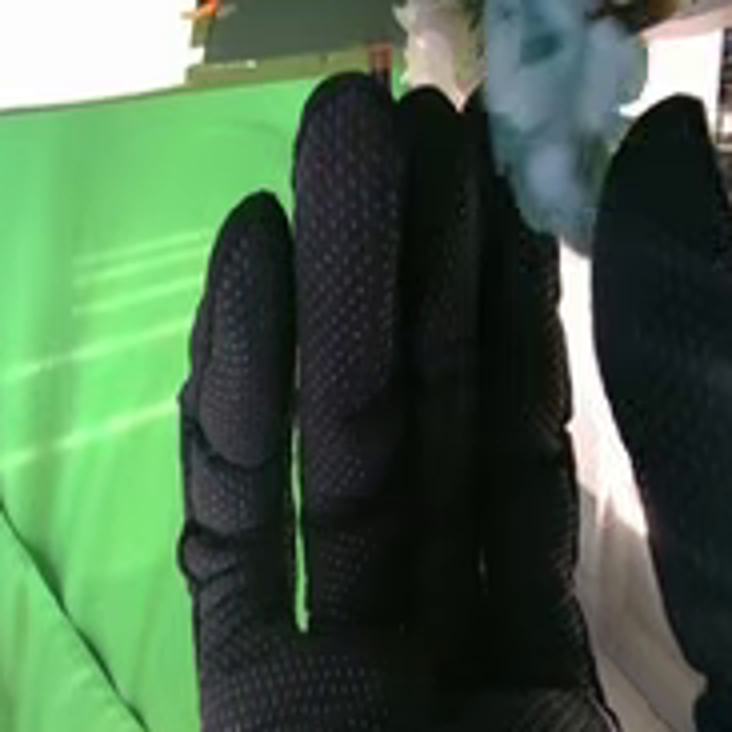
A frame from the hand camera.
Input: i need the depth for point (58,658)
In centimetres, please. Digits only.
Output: 114.4
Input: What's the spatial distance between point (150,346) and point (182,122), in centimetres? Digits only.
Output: 32.3
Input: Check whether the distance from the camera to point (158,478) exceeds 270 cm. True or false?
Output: false
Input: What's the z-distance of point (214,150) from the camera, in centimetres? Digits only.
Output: 118.4
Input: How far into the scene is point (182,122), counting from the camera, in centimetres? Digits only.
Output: 115.0
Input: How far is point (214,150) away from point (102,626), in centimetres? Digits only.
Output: 73.0
